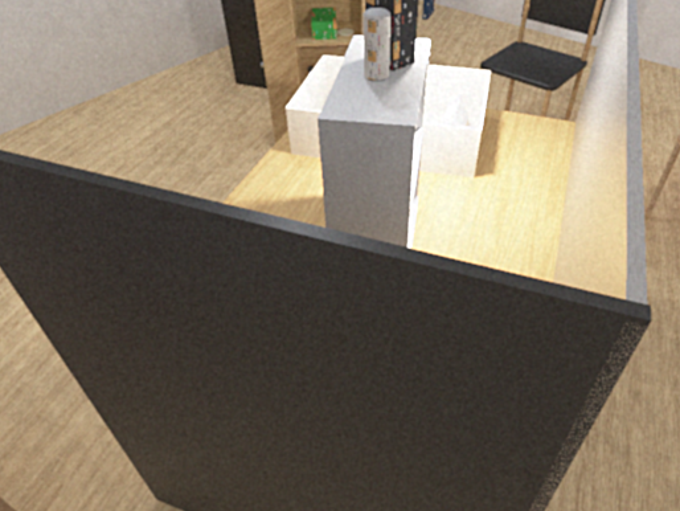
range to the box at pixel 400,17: 105 centimeters
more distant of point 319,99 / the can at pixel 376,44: point 319,99
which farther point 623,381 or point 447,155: point 623,381
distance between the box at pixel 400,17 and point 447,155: 61 centimeters
